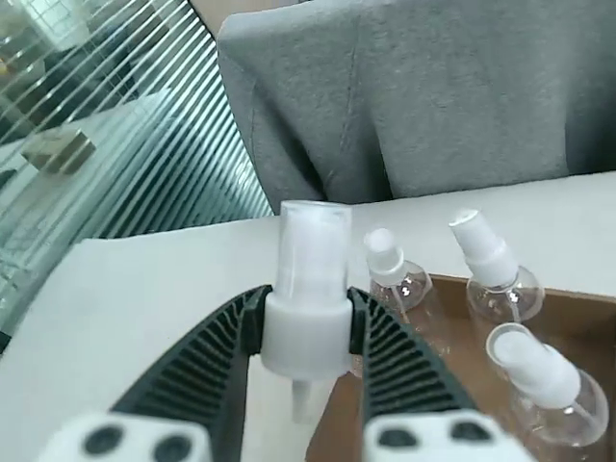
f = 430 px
does the spot at 435,260 sit closer to the lens than the spot at 7,38 does Yes.
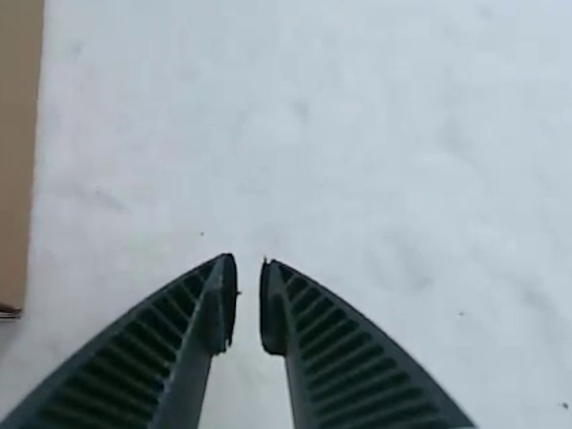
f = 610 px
does the spot at 336,154 sit closer to the lens than the spot at 294,308 does No.
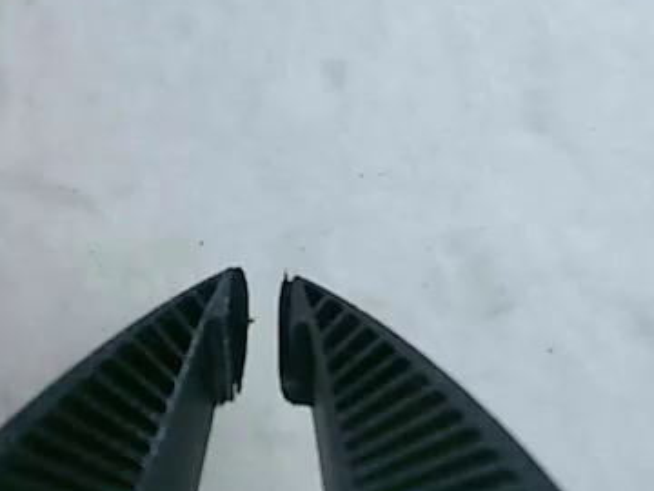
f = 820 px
does the spot at 386,380 sit closer to the lens than the spot at 6,297 does Yes.
